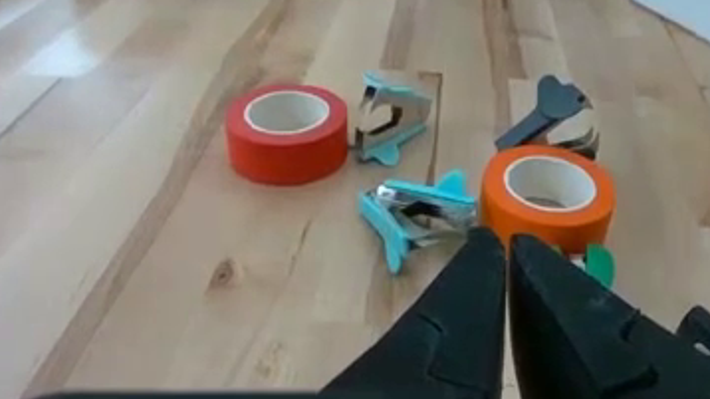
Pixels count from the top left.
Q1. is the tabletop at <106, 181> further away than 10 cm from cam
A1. Yes

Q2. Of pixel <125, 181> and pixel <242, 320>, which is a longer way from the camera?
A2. Pixel <125, 181>

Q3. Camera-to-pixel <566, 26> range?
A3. 43.5 cm

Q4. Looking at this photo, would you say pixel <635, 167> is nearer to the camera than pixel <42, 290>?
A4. No

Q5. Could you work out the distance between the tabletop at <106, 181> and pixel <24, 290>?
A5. 6.3 cm

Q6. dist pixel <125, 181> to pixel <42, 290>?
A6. 6.3 cm

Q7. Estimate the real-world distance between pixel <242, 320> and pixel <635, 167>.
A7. 19.2 cm

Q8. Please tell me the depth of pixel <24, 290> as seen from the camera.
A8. 23.3 cm

